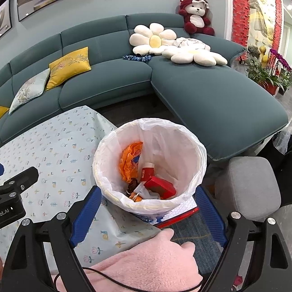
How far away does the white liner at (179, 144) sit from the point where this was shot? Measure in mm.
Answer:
Approximately 378 millimetres.
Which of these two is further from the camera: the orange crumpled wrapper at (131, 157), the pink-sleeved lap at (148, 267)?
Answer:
The orange crumpled wrapper.
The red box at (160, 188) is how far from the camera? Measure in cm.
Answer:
Approximately 40.5 centimetres.
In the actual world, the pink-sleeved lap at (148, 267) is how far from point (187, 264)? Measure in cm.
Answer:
Approximately 6.7 centimetres.
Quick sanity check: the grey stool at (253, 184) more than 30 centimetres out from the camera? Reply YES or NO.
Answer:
YES.
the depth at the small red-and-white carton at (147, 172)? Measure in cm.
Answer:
Approximately 46.0 centimetres.
